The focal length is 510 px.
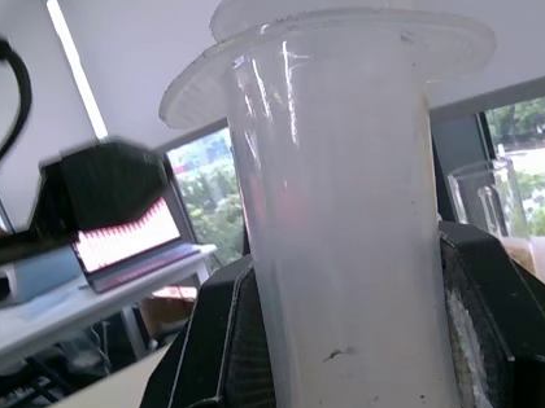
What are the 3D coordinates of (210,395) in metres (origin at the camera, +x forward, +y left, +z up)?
(0.061, 0.007, -0.023)

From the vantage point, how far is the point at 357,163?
0.077 meters

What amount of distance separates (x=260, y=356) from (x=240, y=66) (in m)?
0.046

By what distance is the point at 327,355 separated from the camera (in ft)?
0.258

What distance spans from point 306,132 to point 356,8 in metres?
0.020

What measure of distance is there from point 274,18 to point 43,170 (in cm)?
13.6

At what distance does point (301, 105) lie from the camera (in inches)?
3.04

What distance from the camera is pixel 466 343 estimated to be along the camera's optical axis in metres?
0.074

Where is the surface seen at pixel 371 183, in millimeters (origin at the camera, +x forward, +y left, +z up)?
(77, -15, 3)

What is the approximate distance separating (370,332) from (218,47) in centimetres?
5.0

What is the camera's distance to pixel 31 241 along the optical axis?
182 mm

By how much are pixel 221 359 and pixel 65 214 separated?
13.7 cm

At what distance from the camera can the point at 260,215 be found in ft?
0.272

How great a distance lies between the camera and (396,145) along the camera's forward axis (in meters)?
0.079

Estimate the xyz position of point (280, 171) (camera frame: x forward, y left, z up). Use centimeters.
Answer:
(7.9, -0.1, 0.5)

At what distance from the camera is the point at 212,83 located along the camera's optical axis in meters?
0.089

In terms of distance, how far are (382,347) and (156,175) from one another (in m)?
0.118

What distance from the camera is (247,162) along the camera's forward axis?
0.084m
